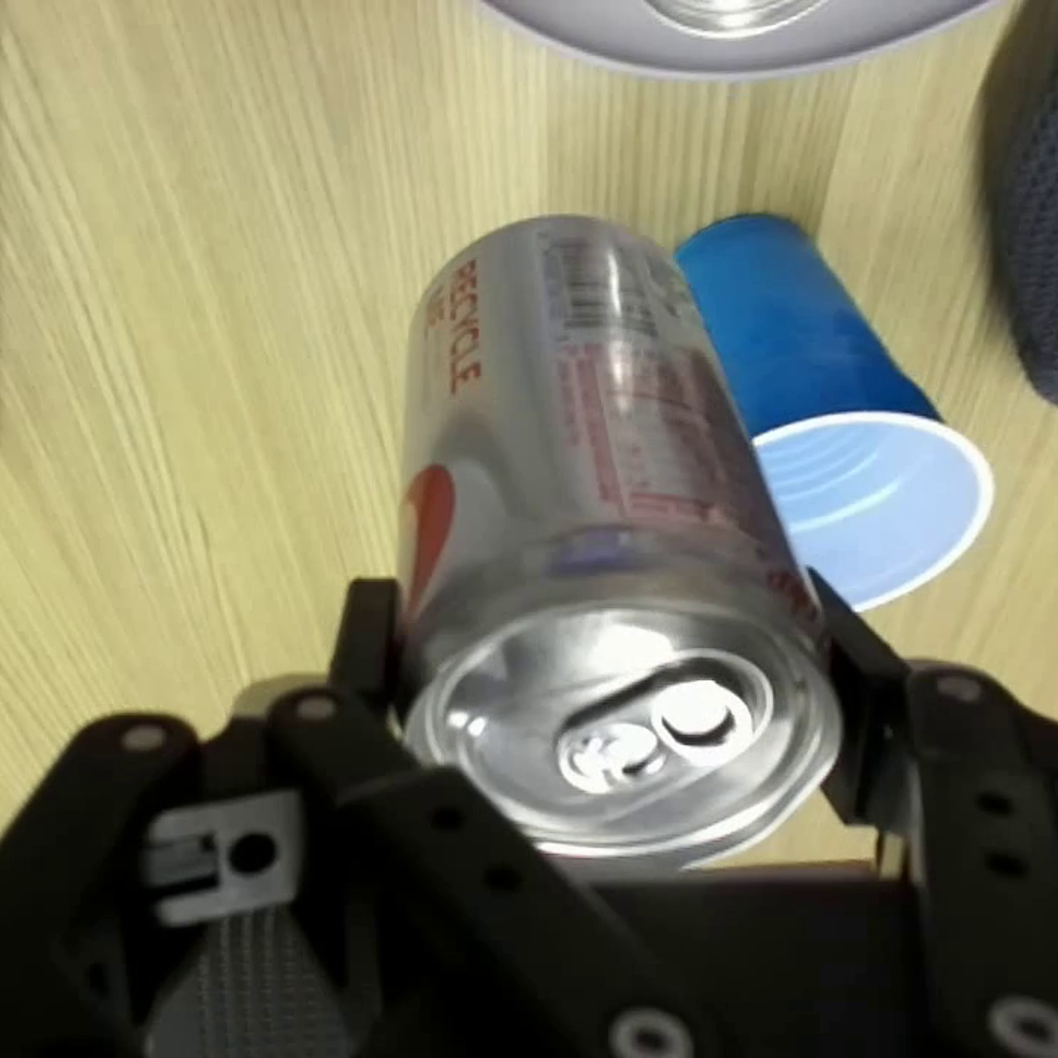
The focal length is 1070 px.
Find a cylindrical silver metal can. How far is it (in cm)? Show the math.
Position in the image: (609, 506)
Opposite edges: (402, 586), (776, 508)
Size in pixels = √((776 - 402)² + (586 - 508)²) = 382 px
Physical size ≈ 5.1 cm
Distance from the camera = focal length × physical size / size in pixels = 1070 × 5.1 / 382 = 14.3 cm
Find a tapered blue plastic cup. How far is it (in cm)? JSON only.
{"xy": [823, 385], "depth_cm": 29.1}
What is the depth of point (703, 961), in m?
0.09
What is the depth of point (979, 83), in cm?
33.4
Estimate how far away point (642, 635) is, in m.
0.13
